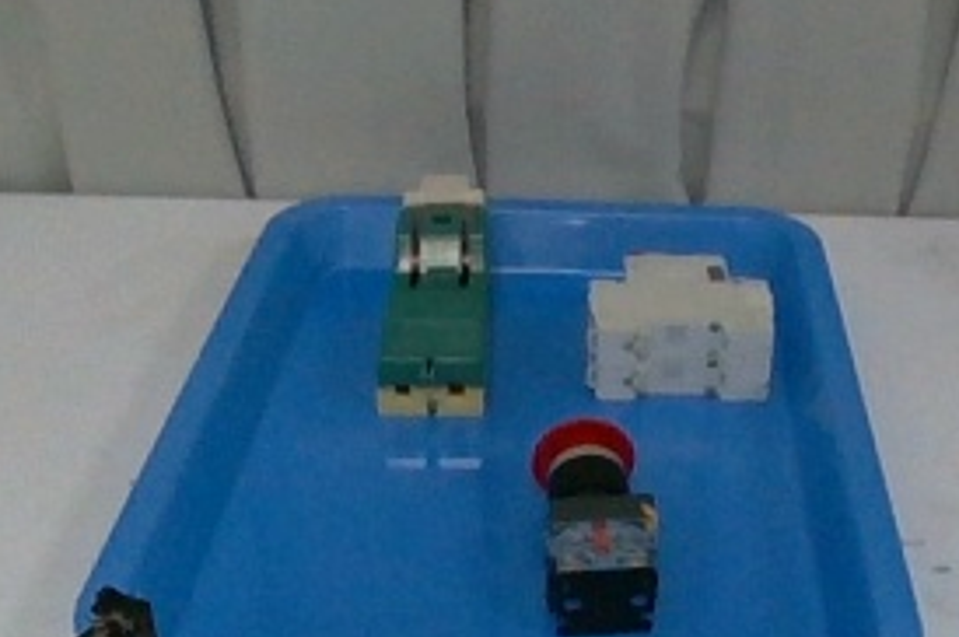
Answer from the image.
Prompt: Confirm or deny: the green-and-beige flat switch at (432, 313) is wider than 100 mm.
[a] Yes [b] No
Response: [b] No

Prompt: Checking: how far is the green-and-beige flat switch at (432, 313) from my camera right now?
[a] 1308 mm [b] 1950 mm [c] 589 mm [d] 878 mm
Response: [c] 589 mm

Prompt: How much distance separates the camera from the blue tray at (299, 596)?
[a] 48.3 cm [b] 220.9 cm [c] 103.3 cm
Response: [a] 48.3 cm

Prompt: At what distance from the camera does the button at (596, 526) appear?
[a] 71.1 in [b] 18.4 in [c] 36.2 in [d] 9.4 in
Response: [b] 18.4 in

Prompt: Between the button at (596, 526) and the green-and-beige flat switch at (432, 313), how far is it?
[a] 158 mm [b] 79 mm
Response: [a] 158 mm

